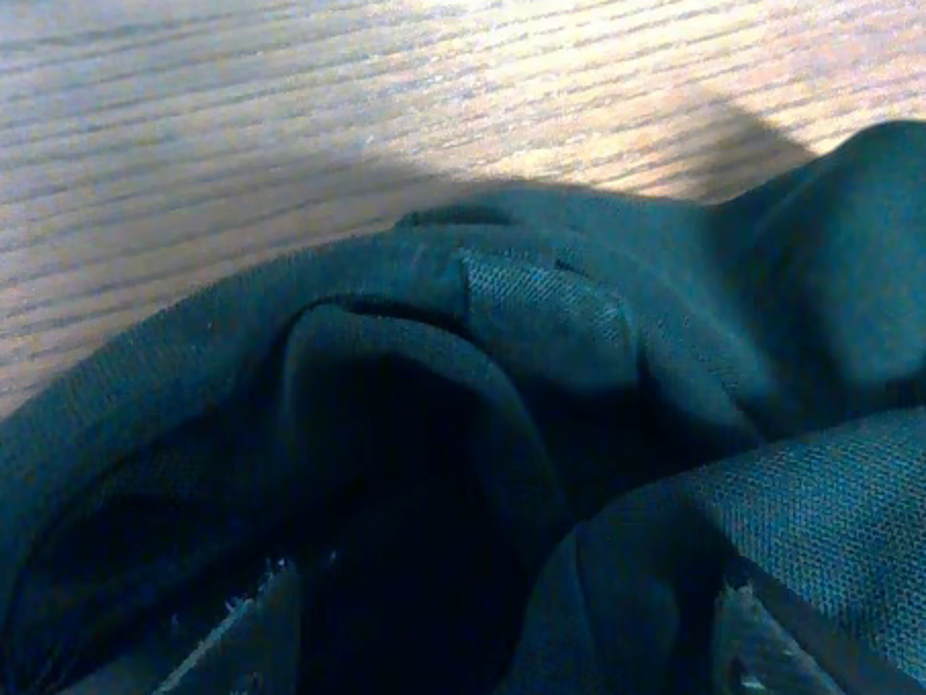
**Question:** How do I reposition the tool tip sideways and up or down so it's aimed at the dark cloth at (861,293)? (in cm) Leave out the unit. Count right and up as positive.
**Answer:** (8.4, 1.8)

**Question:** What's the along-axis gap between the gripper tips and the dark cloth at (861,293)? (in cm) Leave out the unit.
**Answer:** 7.2

